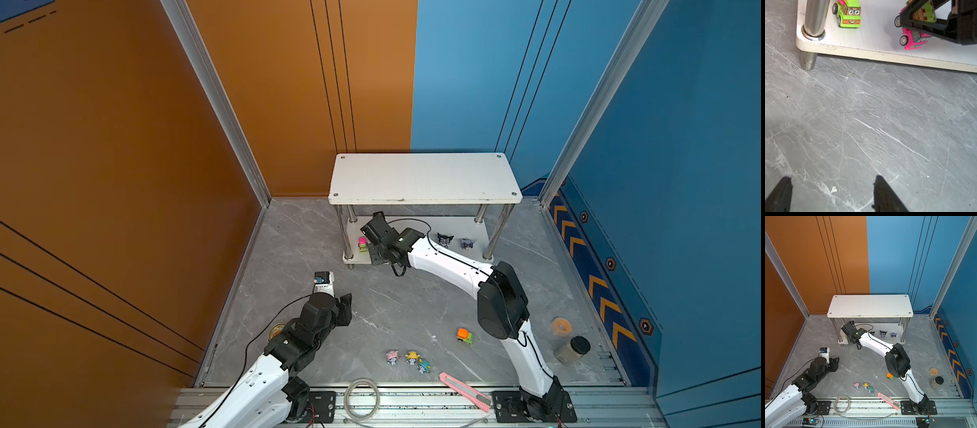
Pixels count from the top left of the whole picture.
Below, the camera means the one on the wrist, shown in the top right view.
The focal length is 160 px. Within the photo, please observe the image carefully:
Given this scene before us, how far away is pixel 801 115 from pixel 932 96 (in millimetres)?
241

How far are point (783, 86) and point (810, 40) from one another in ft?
0.25

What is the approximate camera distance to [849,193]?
0.656ft

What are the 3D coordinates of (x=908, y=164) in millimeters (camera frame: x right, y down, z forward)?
(48, 76, 253)

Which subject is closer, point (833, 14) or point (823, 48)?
point (823, 48)

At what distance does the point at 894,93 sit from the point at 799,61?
168 mm

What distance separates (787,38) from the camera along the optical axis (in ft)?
0.80

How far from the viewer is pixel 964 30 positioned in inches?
5.01

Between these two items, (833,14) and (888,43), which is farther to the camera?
(888,43)

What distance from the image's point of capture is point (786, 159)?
179 mm

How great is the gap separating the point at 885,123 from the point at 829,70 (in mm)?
118

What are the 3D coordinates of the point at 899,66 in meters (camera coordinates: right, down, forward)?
(0.052, -0.074, 0.332)

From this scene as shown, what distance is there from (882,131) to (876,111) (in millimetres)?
29

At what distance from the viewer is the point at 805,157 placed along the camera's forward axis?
0.19 metres

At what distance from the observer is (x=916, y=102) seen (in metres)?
0.31

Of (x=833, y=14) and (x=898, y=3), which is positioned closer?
(x=833, y=14)

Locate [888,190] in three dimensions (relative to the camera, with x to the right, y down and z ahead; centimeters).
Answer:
(0.8, 3.9, 8.8)

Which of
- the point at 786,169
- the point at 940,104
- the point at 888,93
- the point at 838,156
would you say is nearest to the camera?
the point at 786,169

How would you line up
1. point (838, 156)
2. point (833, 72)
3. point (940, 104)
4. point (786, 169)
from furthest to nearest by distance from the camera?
point (940, 104) > point (833, 72) > point (838, 156) > point (786, 169)

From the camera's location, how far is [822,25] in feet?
0.58

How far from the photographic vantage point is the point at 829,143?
21.1 cm

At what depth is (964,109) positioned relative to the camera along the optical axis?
35.7 cm

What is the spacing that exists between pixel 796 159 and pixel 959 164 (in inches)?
9.67
